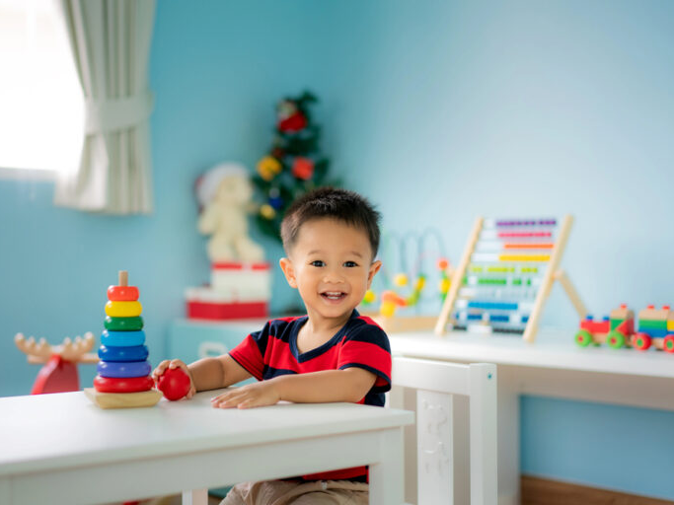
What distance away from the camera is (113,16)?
9.29ft

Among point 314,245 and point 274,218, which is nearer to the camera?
point 314,245

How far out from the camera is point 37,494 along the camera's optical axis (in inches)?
33.1

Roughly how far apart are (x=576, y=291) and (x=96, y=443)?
2014mm

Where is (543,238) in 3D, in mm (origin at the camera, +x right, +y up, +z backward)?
(637, 44, -2451)

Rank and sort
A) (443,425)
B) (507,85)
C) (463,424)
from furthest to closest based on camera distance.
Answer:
(507,85) > (463,424) > (443,425)

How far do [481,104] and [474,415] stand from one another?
189cm

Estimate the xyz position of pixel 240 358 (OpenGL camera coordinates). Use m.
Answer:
(-0.18, -0.20, -1.48)

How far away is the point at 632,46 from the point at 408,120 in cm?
96

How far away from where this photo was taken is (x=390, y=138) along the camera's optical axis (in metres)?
3.33

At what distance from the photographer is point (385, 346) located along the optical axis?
1328 millimetres

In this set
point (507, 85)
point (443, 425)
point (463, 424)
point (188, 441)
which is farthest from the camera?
point (507, 85)

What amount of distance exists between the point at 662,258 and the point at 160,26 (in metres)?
2.06

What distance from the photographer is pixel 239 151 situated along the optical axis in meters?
3.42

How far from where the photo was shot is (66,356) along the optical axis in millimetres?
2264

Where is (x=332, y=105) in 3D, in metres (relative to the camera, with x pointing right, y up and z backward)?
(-0.02, 0.67, -3.58)

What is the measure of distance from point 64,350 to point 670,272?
1.85 meters

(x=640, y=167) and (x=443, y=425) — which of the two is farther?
(x=640, y=167)

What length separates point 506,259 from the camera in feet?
8.16

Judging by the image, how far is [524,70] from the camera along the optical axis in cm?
285

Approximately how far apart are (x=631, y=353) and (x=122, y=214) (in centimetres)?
187

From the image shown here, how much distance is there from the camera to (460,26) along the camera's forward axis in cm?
306

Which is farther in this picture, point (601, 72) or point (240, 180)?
point (240, 180)
